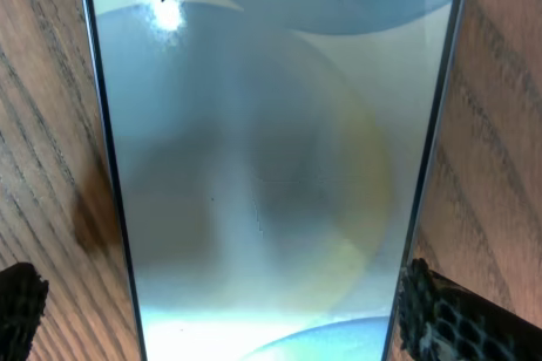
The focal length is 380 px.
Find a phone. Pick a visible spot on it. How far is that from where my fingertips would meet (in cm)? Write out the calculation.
Where the fingertips would meet: pixel (222, 285), depth ≈ 9.5 cm
Phone: pixel (273, 150), depth ≈ 8.5 cm
Forward = object depth - fingertip depth = 8.5 - 9.5 = -1.0 cm
Right of the fingertips ≈ 1.1 cm
Down from the fingertips ≈ -3.4 cm
Distance = √(forward² + right² + down²) = √((-1.0)² + 1.1² + (-3.4)²) = 3.7 cm
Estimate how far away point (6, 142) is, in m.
0.096
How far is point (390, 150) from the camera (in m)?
0.085
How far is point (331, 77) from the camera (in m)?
0.079
